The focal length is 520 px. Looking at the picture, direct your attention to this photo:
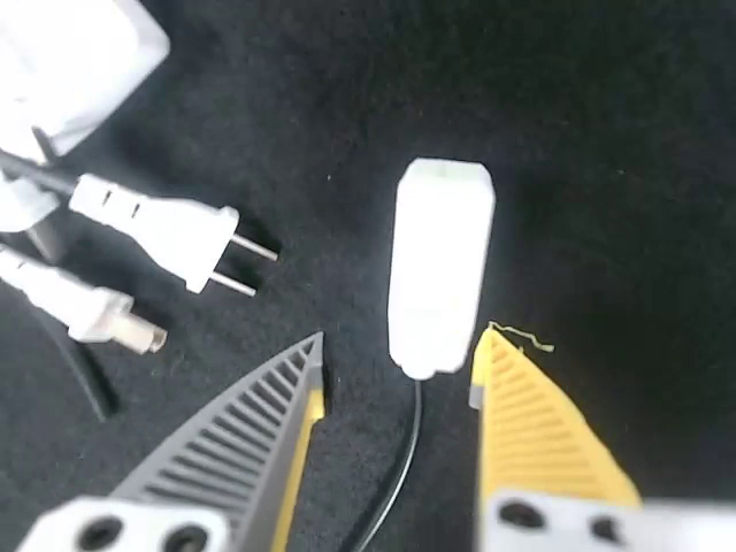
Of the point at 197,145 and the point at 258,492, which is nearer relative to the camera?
the point at 258,492

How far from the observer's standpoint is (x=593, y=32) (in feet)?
0.44

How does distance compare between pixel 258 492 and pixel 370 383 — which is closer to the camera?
pixel 258 492

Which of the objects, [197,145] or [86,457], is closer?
[197,145]

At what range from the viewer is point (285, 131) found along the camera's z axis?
0.472 ft

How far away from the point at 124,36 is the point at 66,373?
105mm

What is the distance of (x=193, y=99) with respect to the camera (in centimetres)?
14.3

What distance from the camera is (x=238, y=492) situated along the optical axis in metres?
0.08

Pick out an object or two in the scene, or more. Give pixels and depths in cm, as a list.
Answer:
- white flat-bodied two-prong plug (162,230): 13.4 cm
- white rectangular outlet socket block (439,254): 12.4 cm

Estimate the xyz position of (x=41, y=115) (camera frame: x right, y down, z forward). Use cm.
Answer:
(-7.3, -3.6, 12.2)

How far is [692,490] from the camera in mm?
166

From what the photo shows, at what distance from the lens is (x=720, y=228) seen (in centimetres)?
14.5

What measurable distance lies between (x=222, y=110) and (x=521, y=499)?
118mm

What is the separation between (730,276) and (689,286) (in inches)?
0.46

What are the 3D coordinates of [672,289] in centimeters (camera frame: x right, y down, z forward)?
(9.0, 0.6, 15.0)

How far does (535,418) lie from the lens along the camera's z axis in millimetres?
99

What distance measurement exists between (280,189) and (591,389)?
11.1 centimetres

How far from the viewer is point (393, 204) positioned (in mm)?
148
